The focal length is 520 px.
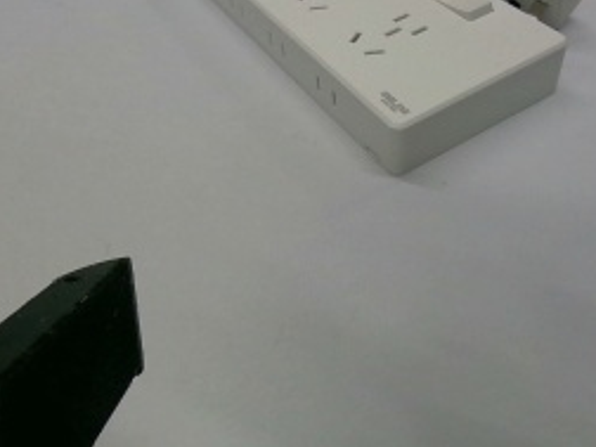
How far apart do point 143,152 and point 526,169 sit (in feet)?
0.522

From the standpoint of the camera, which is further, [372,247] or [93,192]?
[93,192]

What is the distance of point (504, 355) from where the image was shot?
14.9 cm

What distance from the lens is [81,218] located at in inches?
8.24

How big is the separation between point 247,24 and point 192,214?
4.71 inches

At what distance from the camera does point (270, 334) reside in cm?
16.5

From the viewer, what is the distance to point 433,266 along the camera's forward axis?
0.565 ft

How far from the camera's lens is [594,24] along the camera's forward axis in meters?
0.242

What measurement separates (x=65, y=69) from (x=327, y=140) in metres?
0.154

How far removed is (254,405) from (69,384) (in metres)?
0.087

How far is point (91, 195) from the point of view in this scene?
0.712 ft

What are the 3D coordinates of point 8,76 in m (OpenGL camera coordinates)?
(-0.152, 0.077, -0.281)

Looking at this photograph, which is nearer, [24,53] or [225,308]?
[225,308]

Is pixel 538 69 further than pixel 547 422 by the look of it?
Yes

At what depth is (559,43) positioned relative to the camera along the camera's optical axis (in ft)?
0.650

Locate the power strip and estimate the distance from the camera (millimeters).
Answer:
[381,48], 210 millimeters

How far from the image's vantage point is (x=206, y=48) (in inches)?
10.74

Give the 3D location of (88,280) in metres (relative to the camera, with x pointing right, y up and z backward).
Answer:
(-0.033, -0.009, -0.083)
